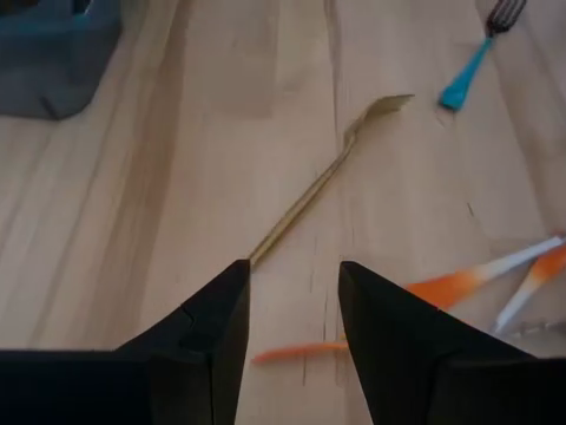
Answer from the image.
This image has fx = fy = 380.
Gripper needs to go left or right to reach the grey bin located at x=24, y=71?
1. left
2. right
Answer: 1.
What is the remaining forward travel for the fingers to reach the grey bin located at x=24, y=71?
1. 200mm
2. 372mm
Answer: 1.
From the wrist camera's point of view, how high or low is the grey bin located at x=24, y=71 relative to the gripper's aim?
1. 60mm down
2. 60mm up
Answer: 2.
